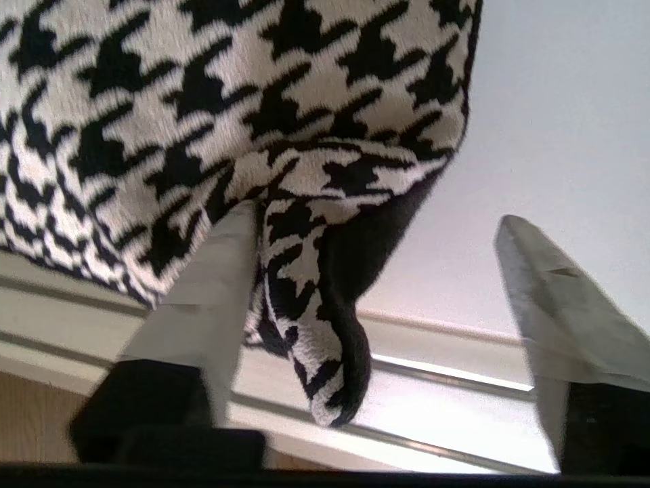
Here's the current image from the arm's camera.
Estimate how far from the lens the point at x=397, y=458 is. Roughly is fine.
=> 24 cm.
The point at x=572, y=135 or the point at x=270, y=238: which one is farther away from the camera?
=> The point at x=572, y=135.
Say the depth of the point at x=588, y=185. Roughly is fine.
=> 20 cm.
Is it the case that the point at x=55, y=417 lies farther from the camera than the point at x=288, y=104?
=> Yep.
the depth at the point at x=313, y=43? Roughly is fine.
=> 11 cm.
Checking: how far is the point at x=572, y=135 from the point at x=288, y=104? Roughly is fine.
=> 15 cm.
